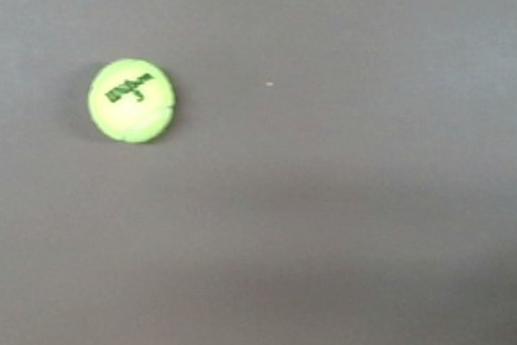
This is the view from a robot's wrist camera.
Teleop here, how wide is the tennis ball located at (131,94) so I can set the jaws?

7.0 centimeters

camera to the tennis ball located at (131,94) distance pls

55.4 centimeters

